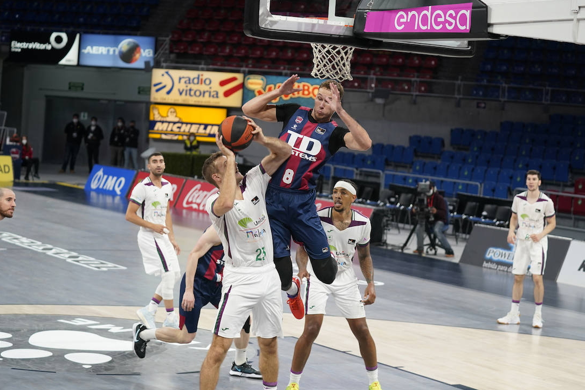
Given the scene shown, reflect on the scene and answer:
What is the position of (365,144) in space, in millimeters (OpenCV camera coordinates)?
(621, -429, 6983)

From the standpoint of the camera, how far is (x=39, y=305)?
10.8 m

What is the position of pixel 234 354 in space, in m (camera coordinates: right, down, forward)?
(-0.63, 1.74, 9.02)

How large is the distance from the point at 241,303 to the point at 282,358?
9.60 feet

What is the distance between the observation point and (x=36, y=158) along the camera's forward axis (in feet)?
95.6

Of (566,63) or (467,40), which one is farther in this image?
(566,63)

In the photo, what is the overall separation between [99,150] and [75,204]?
14902 mm

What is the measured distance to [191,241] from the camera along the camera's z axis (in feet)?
56.8

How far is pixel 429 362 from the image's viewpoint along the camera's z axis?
369 inches

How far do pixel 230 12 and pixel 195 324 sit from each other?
26.6m

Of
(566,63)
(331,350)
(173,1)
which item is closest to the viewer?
(331,350)

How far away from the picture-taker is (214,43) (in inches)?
1270

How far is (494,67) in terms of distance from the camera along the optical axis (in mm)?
28100

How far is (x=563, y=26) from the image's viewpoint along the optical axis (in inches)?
247

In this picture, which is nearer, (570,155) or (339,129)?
(339,129)

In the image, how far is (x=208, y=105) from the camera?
3026cm

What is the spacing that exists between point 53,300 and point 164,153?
57.2 feet

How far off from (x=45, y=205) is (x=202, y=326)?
13.1m

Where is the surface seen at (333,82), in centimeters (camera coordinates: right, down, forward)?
(34, -94, 689)

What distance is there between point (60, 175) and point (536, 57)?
60.4 feet

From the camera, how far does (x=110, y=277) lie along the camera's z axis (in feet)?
43.1

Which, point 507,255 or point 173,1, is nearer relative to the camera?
point 507,255

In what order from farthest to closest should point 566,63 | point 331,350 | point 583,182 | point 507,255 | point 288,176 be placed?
point 566,63, point 583,182, point 507,255, point 331,350, point 288,176
